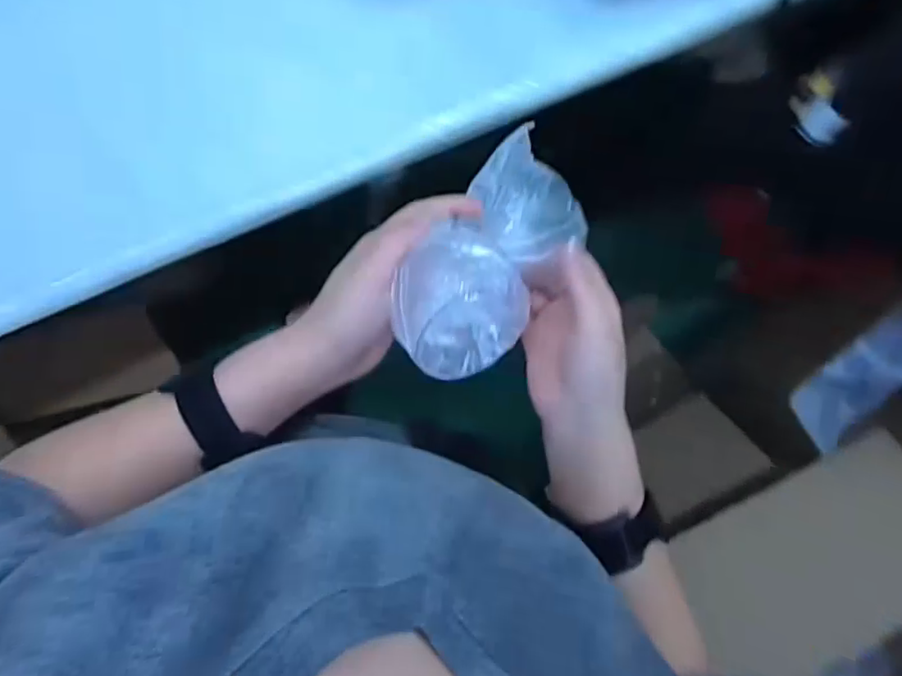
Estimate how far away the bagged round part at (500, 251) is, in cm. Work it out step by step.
Opposite edges: (564, 179), (411, 360)
Physical size ≈ 12.7 cm
Size in the image = √((564 − 411)² + (360 − 179)²) = 237 px
Focal length ≈ 620 px
Distance from the camera = focal length × physical size ÷ size in the image = 620 × 12.7 ÷ 237 = 33.2 cm
